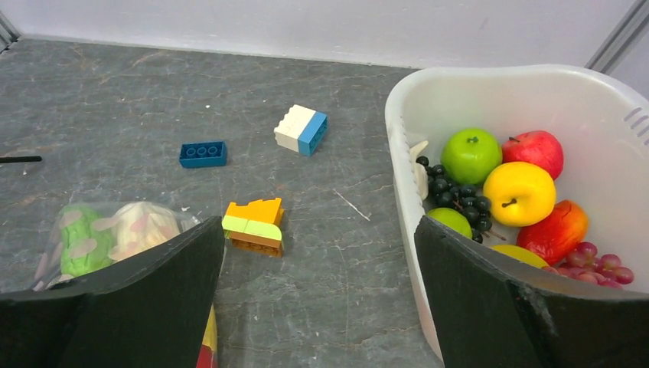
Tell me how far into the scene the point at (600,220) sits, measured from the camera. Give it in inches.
15.5 inches
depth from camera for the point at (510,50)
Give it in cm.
59.4 centimetres
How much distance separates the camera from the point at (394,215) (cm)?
44.9 centimetres
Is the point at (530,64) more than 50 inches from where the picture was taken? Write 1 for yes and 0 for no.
0
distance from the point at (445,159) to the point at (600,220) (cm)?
19.2 centimetres
